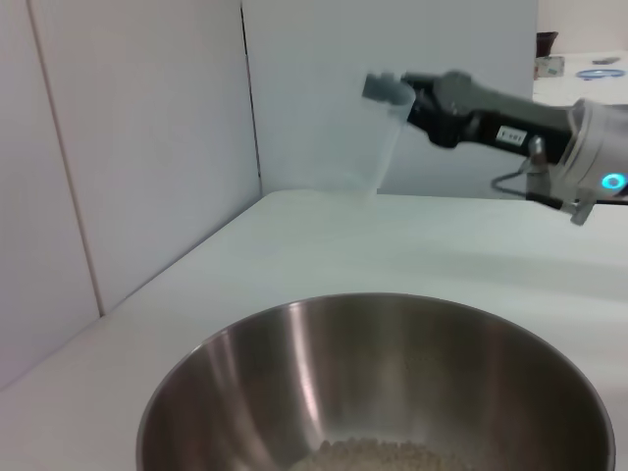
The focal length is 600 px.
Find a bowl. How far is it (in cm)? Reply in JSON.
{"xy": [442, 375], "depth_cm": 38.1}
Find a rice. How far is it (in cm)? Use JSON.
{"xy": [351, 455], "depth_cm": 38.0}
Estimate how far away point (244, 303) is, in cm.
59.4
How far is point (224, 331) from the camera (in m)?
0.364
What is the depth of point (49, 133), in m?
0.510
